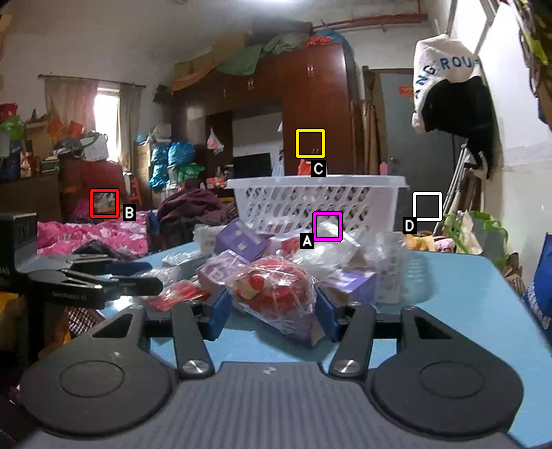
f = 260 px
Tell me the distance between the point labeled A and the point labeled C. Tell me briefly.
My estimate is 2.52m.
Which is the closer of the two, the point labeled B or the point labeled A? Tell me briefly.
The closer one is the point labeled A.
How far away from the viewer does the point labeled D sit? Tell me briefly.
About 2.39m from the camera.
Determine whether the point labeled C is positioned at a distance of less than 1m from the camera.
no
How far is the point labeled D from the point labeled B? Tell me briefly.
Approximately 3.66m.
